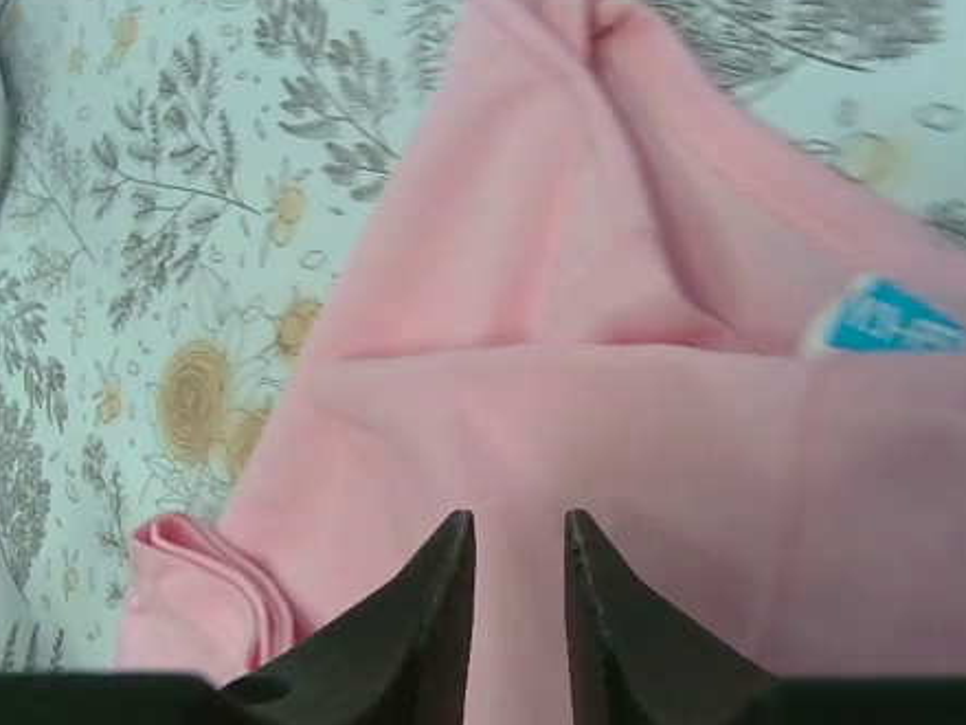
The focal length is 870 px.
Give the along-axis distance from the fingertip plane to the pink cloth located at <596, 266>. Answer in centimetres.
~5.7 cm
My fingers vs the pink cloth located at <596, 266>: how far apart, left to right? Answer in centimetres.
1.6 cm right
